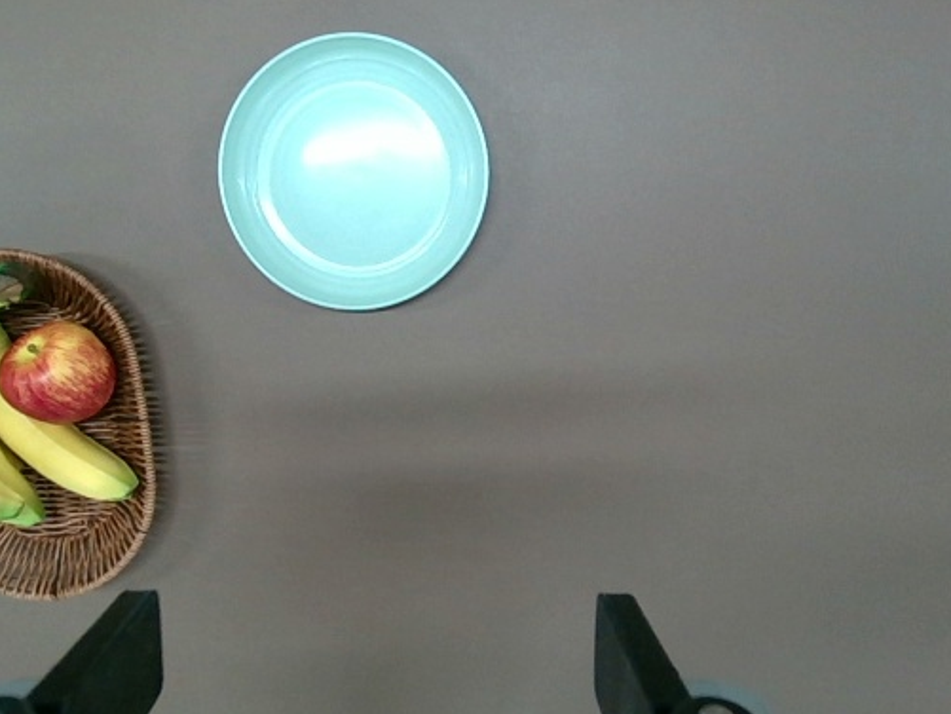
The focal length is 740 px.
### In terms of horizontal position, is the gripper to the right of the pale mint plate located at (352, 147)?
Yes.

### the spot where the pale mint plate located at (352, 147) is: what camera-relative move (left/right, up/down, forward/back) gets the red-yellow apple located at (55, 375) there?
20.9 centimetres to the right, then 16.9 centimetres up, then 2.9 centimetres forward.

